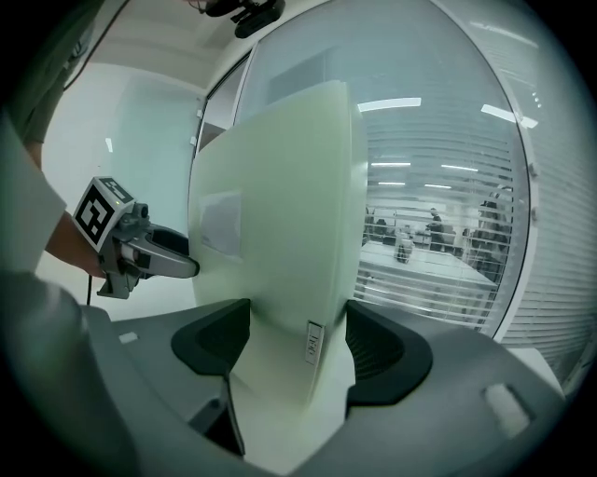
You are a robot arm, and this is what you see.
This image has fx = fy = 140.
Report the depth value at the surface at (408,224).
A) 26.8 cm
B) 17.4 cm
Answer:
A)
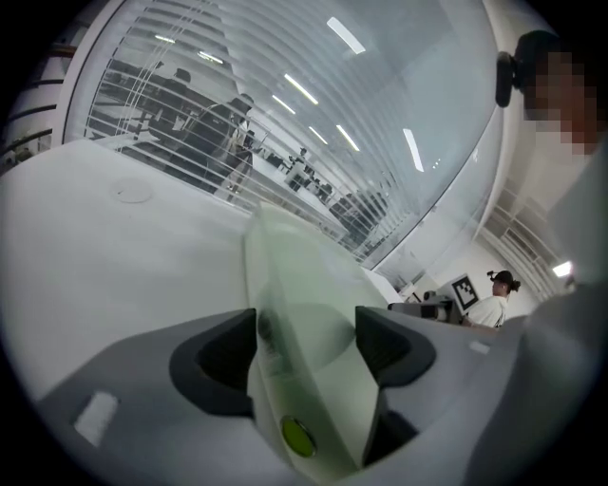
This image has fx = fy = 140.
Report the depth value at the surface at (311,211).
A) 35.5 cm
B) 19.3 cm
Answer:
A)
